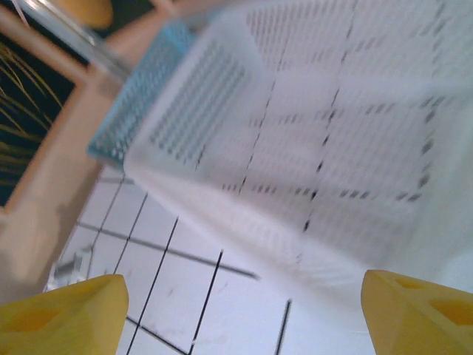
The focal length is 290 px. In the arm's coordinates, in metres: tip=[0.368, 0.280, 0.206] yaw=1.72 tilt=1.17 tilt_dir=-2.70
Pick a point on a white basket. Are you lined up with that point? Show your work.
White basket: at (296, 138)
Where the gripper would land if it went straight down: (384, 343)
Offset right in the picture ≈ -0.035 m
Offset up in the picture ≈ 0.221 m
Picture right, in the arm's axes = (cos(yaw), sin(yaw)) = (cos(1.72), sin(1.72)) = (-0.149, 0.989)
Picture up, in the arm's axes = (-sin(yaw), cos(yaw)) = (-0.989, -0.149)
Move = offset right × picture right + offset up × picture up = -0.035 × (-0.149, 0.989) + 0.221 × (-0.989, -0.149) = (-0.213, -0.068) m
New position = tip + move = (0.368, 0.280) + (-0.213, -0.068) = (0.155, 0.212) m
Length of the move = √((-0.213)² + (-0.068)²) = 0.224 m
Lined up (within 0.02 m)? 0.224 ≥ 0.02, so no
